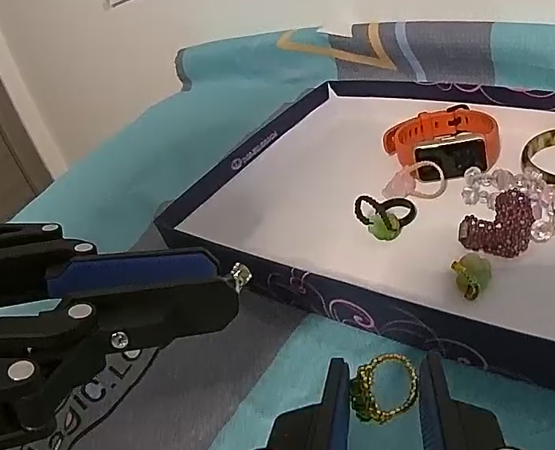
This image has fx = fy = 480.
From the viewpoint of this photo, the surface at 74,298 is 0.130 m away.
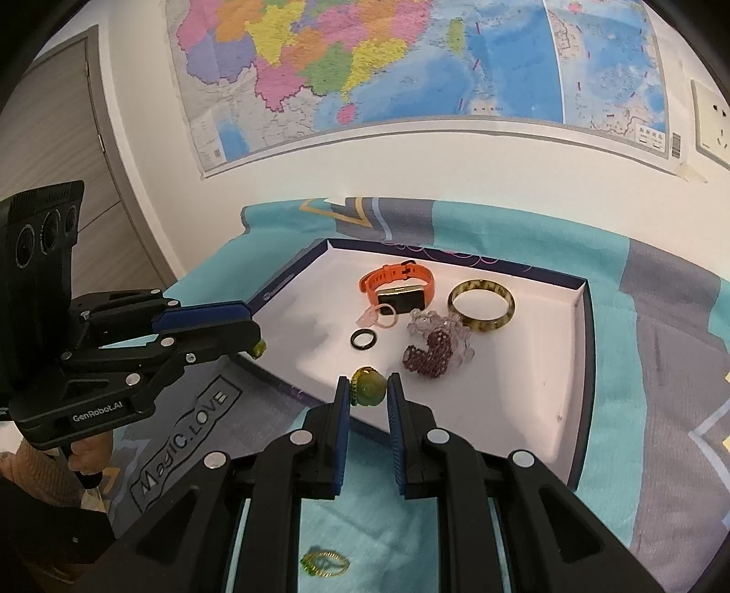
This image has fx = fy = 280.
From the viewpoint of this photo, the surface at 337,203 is 0.410 m away.
